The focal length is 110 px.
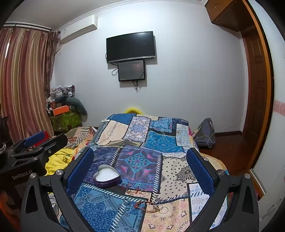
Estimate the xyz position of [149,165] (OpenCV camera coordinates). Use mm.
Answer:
(44, 198, 431)

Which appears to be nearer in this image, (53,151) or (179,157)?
(53,151)

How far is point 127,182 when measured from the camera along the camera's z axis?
1.194 ft

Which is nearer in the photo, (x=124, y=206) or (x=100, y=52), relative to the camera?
(x=124, y=206)

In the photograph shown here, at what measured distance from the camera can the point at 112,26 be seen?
1.35m

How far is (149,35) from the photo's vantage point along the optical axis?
1.28m

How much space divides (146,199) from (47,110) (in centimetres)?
206.6

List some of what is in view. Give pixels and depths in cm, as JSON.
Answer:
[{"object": "quilt", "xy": [160, 142], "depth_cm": 76.6}]

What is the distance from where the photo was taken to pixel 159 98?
1.62 m

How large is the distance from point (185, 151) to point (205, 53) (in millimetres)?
1583

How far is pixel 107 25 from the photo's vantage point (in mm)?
1351

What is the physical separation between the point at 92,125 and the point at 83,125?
213 mm

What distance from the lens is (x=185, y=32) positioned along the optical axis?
1.22 m

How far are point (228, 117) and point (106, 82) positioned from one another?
7.258 ft

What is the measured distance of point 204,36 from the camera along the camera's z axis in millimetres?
1168

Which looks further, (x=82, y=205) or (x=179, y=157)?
(x=179, y=157)

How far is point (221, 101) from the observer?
1.45 metres

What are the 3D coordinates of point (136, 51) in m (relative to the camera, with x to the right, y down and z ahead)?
(-0.027, -0.957, 1.392)
